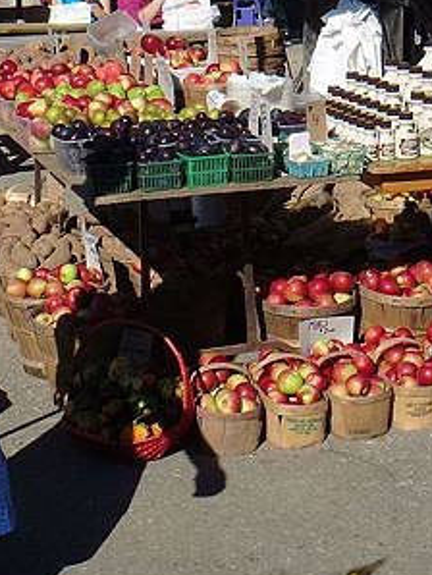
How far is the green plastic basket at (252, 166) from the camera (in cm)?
485.9
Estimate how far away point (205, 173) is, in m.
4.793
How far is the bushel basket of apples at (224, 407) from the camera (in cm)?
478.9
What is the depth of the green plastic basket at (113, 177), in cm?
472.3
